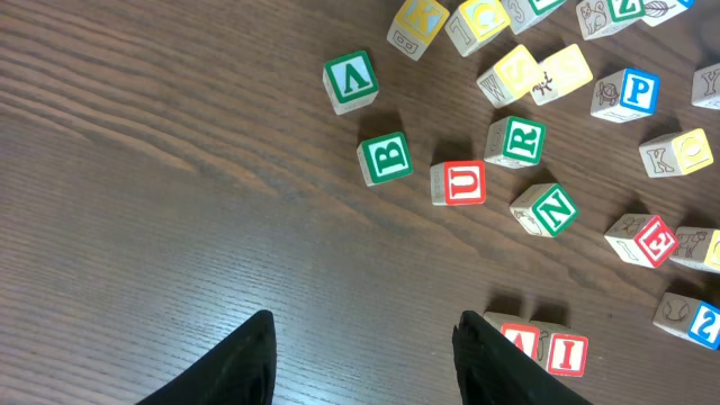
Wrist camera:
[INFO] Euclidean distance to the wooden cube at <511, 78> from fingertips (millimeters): 231
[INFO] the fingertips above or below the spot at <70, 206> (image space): below
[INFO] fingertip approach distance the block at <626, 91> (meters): 0.212
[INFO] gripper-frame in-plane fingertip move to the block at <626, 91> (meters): 0.199 to the right; 0.028 up
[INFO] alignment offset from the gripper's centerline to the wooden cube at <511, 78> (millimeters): 106 to the right; 38 up
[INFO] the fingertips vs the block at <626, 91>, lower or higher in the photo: lower
